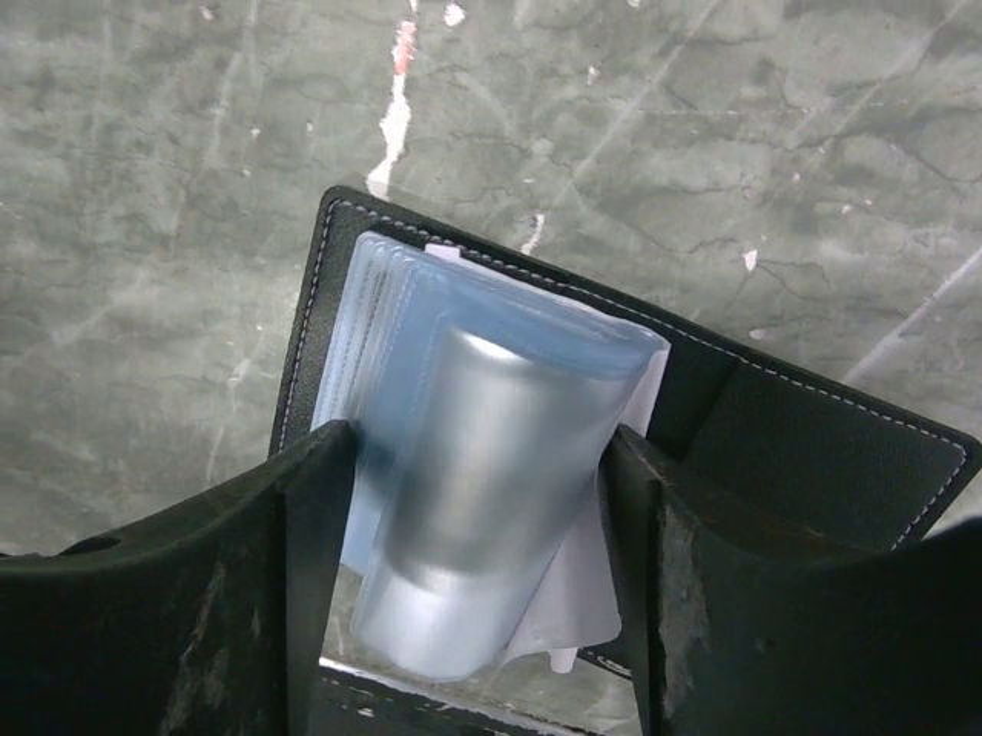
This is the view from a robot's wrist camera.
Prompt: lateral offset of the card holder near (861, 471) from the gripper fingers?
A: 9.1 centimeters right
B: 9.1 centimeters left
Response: A

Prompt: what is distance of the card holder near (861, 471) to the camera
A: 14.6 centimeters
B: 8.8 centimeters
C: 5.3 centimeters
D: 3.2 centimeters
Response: A

